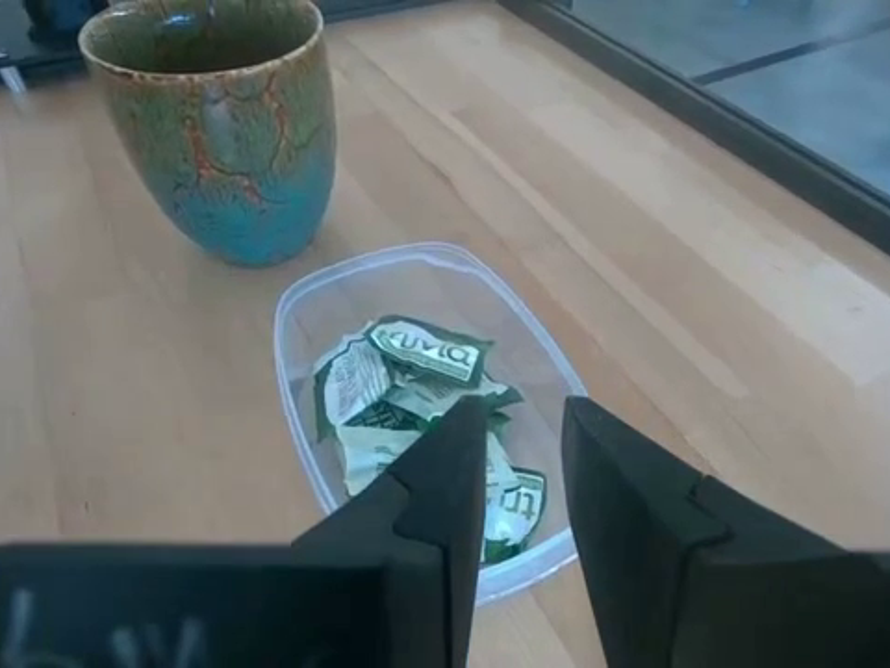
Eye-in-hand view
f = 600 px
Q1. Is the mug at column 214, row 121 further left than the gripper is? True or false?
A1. True

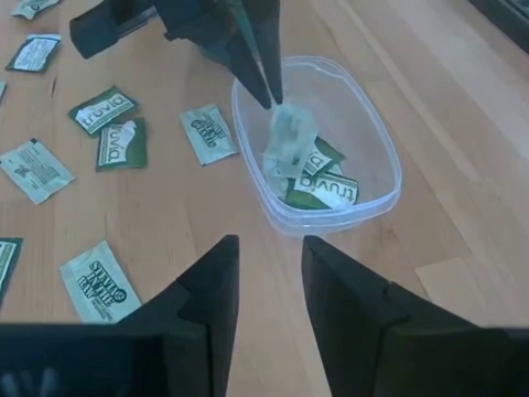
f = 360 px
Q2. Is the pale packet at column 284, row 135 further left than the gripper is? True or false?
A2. False

